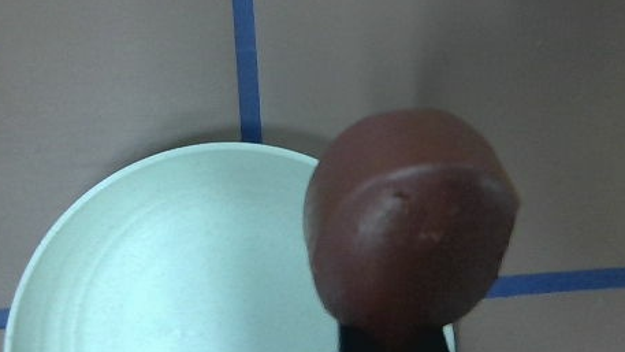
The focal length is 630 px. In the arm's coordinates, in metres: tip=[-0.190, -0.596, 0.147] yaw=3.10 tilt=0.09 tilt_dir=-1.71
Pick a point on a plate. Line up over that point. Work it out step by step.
Plate: at (168, 289)
Going straight down, the gripper lands at: (383, 333)
Error right in the image ≈ -0.091 m
Error up in the image ≈ -0.032 m (measured in the arm's xy plane; from this camera angle, the point appears above the landing spot)
Image right, in the arm's axes = (cos(yaw), sin(yaw)) = (cos(3.10), sin(3.10)) = (-0.999, 0.042)
Image up, in the arm's axes = (-sin(yaw), cos(yaw)) = (-0.042, -0.999)
Move = error right * image right + error up * image up = -0.091 * (-0.999, 0.042) + (-0.032) * (-0.042, -0.999) = (0.092, 0.028) m
Target = tip + move = (-0.190, -0.596) + (0.092, 0.028) = (-0.098, -0.568) m
Length of the move = sqrt(0.092^2 + 0.028^2) = 0.096 m
Lined up already (within 0.02 m)? 0.096 >= 0.02, so no
